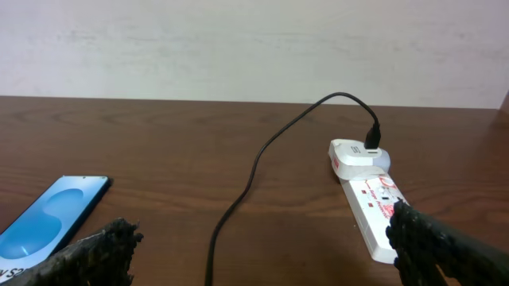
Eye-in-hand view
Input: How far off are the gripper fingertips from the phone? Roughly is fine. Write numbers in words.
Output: twelve inches
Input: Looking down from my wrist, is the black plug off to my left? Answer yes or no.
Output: no
